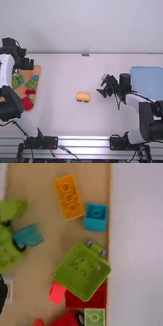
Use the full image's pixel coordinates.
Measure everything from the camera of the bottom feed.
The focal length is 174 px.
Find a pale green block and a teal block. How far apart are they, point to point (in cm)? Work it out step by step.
Pale green block: at (94, 317), depth ≈ 28.1 cm
Teal block: at (95, 218), depth ≈ 26.4 cm
Gap across the image ≈ 16.2 cm
Depth gap = 28.1 - 26.4 = 1.7 cm
Straight-line distance = √(gap across the image² + depth gap²) = √(16.2² + 1.7²) = 16.3 cm
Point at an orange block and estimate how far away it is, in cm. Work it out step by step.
Position in the image: (69, 197)
Opposite edges: (62, 177), (76, 217)
Span in the image = √((76 - 62)² + (217 - 177)²) = 42 px
Real span ≈ 6.6 cm
Depth = focal length × real span / span in the image = 174 × 6.6 / 42 = 27.3 cm
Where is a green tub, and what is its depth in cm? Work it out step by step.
Position in the image: (83, 272)
Opposite edges: (69, 290), (100, 245)
Span in the image = √((100 - 69)² + (290 - 245)²) = 55 px
Real span ≈ 8.1 cm
Depth = focal length × real span / span in the image = 174 × 8.1 / 55 = 25.6 cm
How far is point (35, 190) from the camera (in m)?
0.288
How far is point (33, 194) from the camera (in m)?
0.289
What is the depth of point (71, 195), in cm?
26.6
